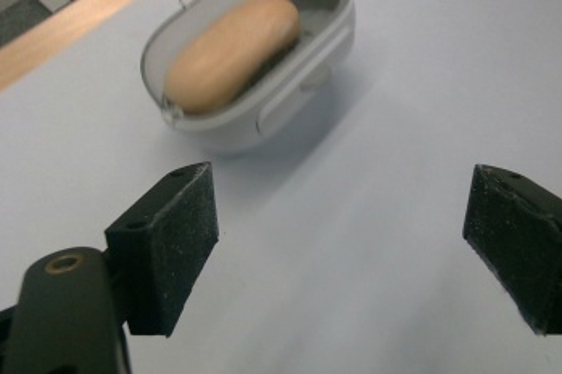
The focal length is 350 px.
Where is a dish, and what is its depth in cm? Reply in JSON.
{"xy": [300, 89], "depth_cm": 18.8}
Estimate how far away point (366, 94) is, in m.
0.246
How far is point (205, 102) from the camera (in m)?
0.186
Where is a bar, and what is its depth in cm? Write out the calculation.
Position in the image: (231, 52)
Opposite edges: (208, 28), (253, 75)
Apparent size = √((253 − 208)² + (75 − 28)²) = 65 px
Real size ≈ 3.9 cm
Distance = focal length × real size ÷ apparent size = 350 × 3.9 ÷ 65 = 21.0 cm
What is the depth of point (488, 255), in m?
0.096
